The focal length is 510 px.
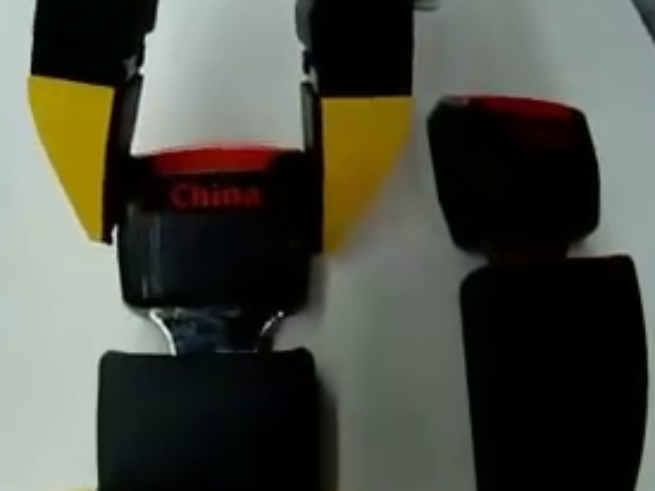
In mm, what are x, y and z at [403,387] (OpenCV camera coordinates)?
(23, 40, 140)

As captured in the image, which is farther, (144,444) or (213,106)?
(213,106)

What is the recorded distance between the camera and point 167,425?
0.102 meters

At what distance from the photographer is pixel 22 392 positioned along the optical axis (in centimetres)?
12.6

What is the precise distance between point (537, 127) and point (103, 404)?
13.8cm

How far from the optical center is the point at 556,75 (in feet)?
0.625

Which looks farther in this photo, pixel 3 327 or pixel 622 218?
pixel 622 218

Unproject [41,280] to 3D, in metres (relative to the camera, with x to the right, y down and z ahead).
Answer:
(-0.088, 0.011, 0.138)

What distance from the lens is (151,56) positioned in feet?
0.564

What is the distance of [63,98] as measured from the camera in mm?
99

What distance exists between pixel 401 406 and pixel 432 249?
0.159 feet

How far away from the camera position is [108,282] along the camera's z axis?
141mm

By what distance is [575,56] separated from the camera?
7.76 inches

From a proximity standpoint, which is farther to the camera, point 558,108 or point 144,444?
point 558,108

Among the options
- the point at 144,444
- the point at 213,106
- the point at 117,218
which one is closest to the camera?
the point at 144,444

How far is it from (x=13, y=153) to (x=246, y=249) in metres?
0.101

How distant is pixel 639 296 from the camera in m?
0.124

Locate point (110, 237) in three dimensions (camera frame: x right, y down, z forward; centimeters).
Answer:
(-5.9, -0.2, 13.0)

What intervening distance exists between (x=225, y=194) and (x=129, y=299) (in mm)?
37

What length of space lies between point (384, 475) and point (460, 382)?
0.034 metres

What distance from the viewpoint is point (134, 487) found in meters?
0.096

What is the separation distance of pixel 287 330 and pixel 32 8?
17.8 centimetres

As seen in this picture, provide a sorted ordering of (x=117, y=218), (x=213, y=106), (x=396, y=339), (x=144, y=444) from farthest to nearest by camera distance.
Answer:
(x=213, y=106) → (x=396, y=339) → (x=117, y=218) → (x=144, y=444)
